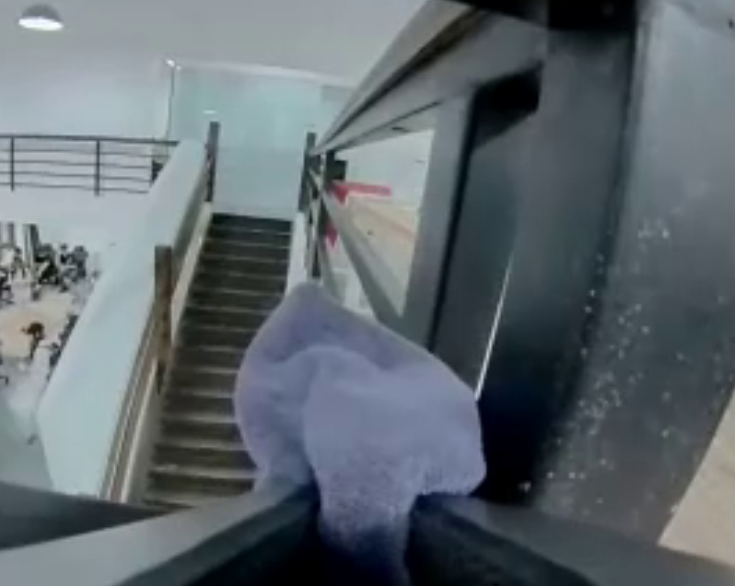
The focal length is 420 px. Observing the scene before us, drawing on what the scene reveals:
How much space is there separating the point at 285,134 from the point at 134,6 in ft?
11.17

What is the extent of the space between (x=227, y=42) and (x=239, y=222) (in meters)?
2.70

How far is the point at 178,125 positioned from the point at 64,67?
2262 millimetres

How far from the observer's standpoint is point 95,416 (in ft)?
9.13

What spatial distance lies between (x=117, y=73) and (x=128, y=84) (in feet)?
0.82

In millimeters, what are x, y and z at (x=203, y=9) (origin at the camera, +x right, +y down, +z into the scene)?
(-2318, -4045, 5038)

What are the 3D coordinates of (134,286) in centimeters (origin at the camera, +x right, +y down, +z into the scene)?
(-213.6, -6.1, 352.3)

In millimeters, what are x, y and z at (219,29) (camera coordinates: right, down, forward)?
(-2126, -3843, 5276)

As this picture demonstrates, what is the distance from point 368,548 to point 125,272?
12.537 feet

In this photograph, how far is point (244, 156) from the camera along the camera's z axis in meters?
7.40

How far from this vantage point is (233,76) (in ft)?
23.12

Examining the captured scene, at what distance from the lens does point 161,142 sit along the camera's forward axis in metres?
5.80

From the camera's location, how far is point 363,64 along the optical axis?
19.103 feet

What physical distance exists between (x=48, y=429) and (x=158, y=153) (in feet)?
16.77

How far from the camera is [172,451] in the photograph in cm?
383.1

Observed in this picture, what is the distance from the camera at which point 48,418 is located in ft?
7.07

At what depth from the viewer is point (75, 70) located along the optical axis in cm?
520.2

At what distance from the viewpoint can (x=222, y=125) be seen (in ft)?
23.70
